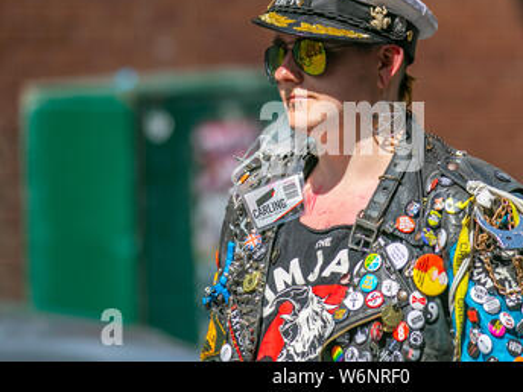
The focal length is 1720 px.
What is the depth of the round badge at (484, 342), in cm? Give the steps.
Edges: (484, 333), (484, 354)
Actual span: about 5.0 cm
Apparent span = 354 - 333 = 21 px
Depth = focal length * actual span / apparent span = 1720 * 5.0 / 21 = 409.5 cm
